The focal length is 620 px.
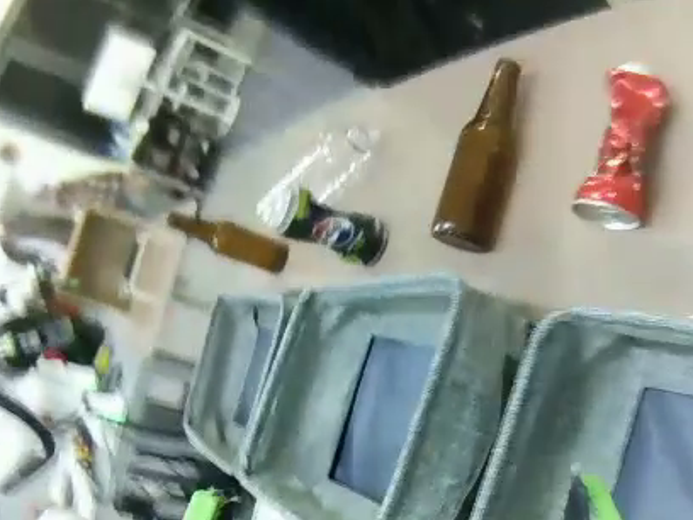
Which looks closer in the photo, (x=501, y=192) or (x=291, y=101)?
(x=501, y=192)

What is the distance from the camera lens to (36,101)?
502.4 cm

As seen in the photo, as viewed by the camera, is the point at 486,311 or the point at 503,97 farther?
the point at 503,97

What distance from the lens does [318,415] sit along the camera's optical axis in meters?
0.659

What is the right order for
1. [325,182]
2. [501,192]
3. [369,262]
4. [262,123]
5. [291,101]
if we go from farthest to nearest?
1. [262,123]
2. [291,101]
3. [325,182]
4. [369,262]
5. [501,192]

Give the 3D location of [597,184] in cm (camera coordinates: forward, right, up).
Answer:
(41.4, 17.7, 5.7)

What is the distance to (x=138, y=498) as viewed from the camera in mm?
2302

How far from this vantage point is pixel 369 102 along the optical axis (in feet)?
2.970

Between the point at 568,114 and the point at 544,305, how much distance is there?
18.4cm

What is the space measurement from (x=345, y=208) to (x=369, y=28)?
303 mm

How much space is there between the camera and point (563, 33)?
57.9cm

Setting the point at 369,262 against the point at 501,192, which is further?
the point at 369,262

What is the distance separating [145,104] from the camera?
518.8 cm

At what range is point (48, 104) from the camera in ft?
16.647

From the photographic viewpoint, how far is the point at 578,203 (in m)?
0.429

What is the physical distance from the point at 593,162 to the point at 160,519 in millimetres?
2364

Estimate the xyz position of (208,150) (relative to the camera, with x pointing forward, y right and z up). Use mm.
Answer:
(5505, -1262, 1013)

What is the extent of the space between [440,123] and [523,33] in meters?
0.351

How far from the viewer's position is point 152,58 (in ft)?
16.707

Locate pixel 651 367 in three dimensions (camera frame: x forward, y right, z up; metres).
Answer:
(0.360, 0.196, -0.066)

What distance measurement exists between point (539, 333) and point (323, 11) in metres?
0.705

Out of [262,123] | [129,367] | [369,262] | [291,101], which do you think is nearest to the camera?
[369,262]

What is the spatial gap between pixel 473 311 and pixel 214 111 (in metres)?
5.444
